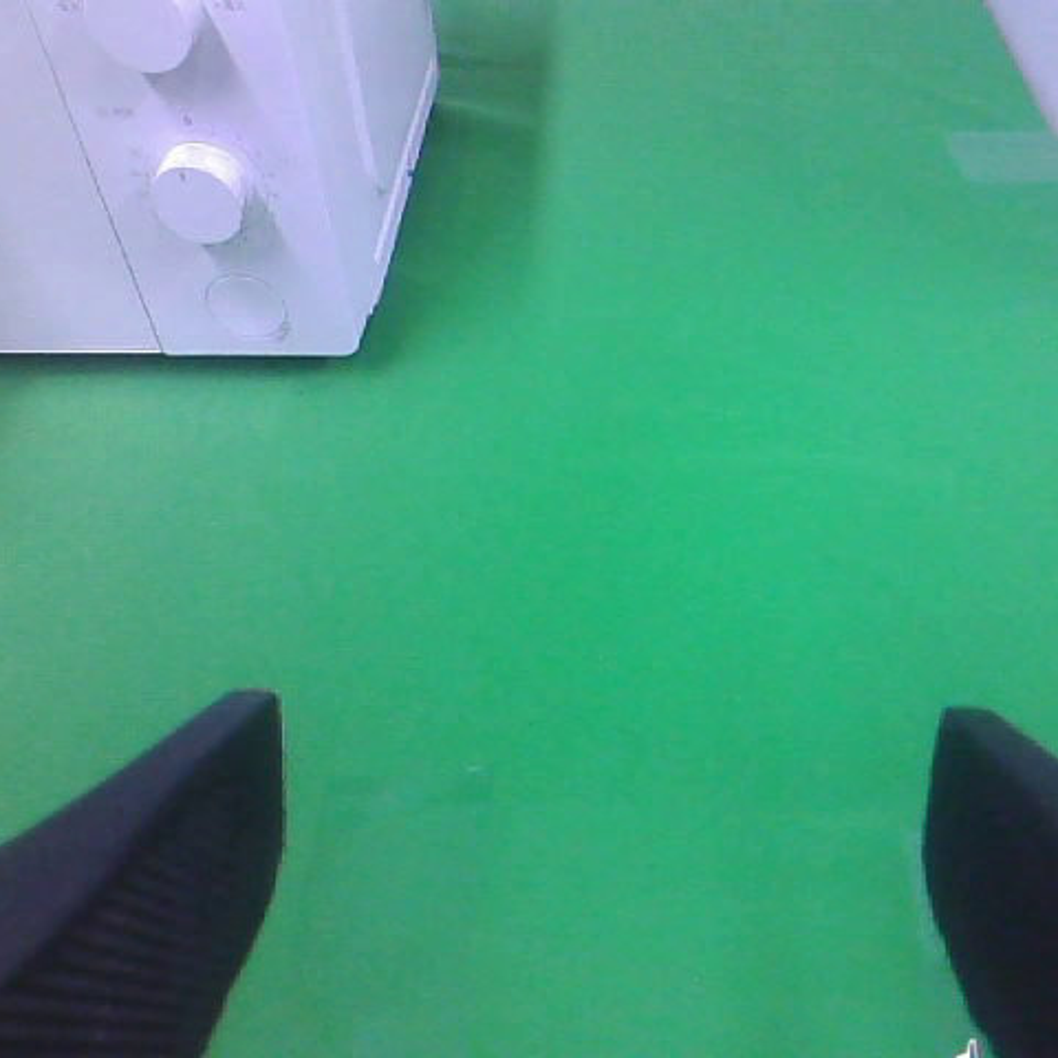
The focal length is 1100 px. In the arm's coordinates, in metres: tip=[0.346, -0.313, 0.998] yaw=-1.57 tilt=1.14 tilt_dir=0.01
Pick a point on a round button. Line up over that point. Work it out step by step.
Round button: pixel (199, 186)
Where the gripper would land: below the picture
Offset right in the picture ≈ -0.159 m
Offset up in the picture ≈ 0.328 m
Picture right, in the arm's axes = (cos(yaw), sin(yaw)) = (cos(-1.57), sin(-1.57)) = (0.001, -1.000)
Picture up, in the arm's axes = (-sin(yaw), cos(yaw)) = (1.000, 0.001)
Move = offset right × picture right + offset up × picture up = -0.159 × (0.001, -1.000) + 0.328 × (1.000, 0.001) = (0.328, 0.159) m
New position = tip + move = (0.346, -0.313) + (0.328, 0.159) = (0.674, -0.154) m
Distance to move = √(0.328² + 0.159²) = 0.365 m
Already lined up (within 0.02 m)? 0.365 ≥ 0.02, so no
